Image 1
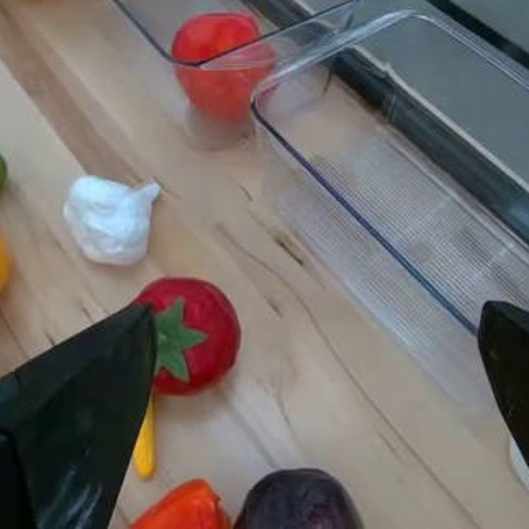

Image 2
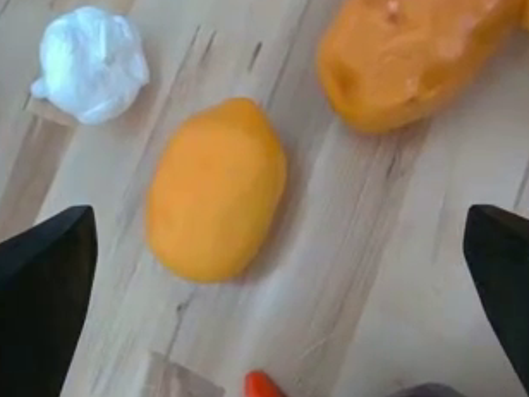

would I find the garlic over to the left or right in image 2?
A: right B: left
B
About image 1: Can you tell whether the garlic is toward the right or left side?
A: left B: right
A
